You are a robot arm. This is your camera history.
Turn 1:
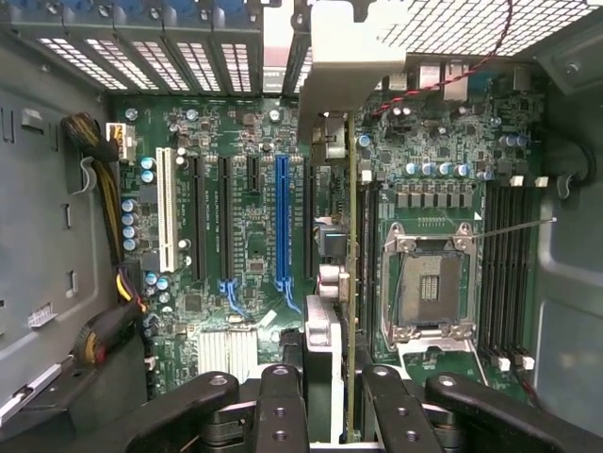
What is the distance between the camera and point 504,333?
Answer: around 0.300 m
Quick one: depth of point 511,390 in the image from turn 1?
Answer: around 0.308 m
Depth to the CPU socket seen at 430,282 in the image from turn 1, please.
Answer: around 0.292 m
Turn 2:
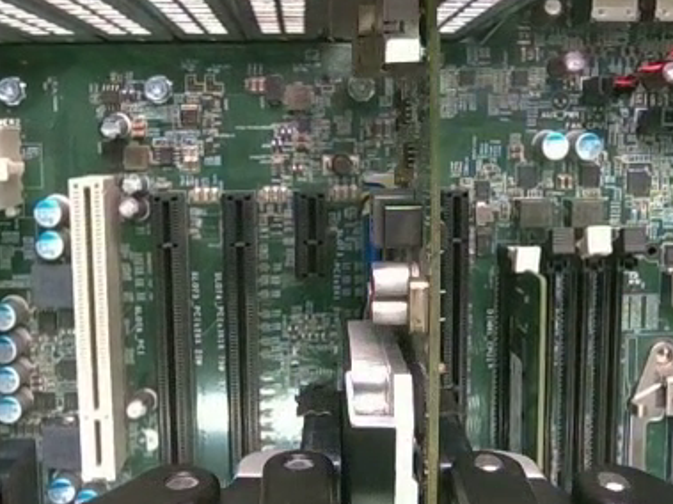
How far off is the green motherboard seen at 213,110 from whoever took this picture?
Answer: around 0.200 m
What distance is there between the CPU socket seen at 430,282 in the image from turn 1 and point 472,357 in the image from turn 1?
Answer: around 0.071 m
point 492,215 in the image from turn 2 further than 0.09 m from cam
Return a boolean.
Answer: true
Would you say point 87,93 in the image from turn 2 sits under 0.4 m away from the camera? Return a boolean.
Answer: true
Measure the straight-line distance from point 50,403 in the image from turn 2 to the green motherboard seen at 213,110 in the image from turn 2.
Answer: around 0.100 m
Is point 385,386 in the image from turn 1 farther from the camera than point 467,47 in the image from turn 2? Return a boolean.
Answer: false
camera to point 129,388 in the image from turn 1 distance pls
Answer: around 0.230 m
